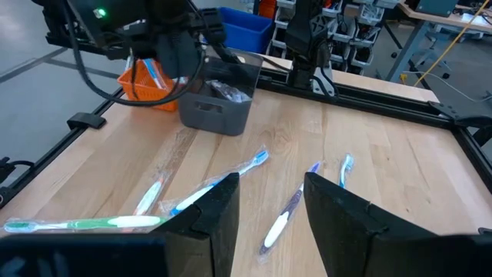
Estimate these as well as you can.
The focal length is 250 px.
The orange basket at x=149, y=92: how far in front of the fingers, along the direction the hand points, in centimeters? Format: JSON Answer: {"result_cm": 36.7}
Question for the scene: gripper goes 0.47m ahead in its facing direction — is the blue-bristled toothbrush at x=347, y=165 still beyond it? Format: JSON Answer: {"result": false}
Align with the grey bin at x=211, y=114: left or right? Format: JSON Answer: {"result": "left"}
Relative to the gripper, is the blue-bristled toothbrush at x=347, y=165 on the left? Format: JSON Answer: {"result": false}
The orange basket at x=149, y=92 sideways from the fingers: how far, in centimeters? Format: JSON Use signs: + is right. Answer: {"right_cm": -19.4}
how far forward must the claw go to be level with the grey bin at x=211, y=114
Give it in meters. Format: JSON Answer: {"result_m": 0.324}
